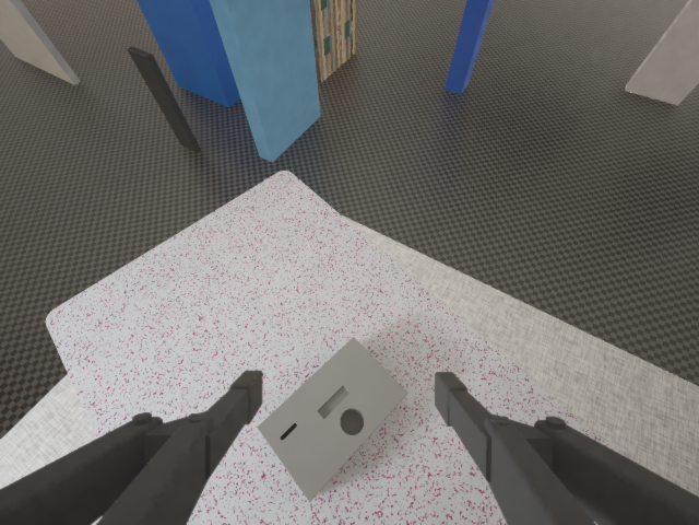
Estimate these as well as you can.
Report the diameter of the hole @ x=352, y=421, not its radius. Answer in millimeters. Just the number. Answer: 24
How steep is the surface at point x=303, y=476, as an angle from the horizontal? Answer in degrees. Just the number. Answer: 0
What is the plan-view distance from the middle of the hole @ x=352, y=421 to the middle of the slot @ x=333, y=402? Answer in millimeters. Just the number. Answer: 26
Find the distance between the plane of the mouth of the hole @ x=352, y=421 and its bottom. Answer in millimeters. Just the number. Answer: 21
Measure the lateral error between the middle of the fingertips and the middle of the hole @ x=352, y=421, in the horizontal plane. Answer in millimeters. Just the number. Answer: 3
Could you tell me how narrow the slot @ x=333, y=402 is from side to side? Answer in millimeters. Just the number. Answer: 11
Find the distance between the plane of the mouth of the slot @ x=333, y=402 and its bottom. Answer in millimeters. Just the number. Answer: 6
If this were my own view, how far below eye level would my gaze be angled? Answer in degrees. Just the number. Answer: 59
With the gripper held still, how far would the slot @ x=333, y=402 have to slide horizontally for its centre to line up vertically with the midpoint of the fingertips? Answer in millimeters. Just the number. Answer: 28
